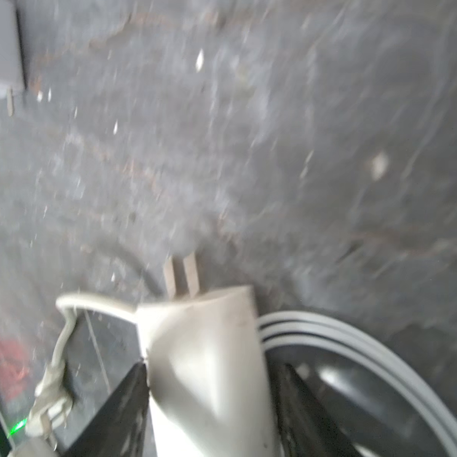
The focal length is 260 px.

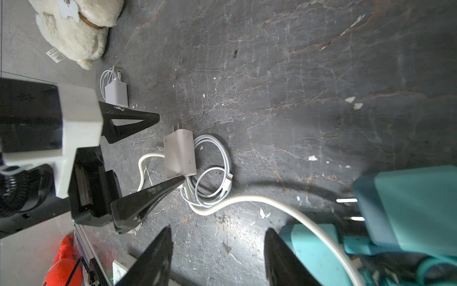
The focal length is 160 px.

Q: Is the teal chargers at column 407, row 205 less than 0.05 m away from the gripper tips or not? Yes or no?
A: no
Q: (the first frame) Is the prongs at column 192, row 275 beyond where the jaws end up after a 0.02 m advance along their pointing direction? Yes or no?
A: yes
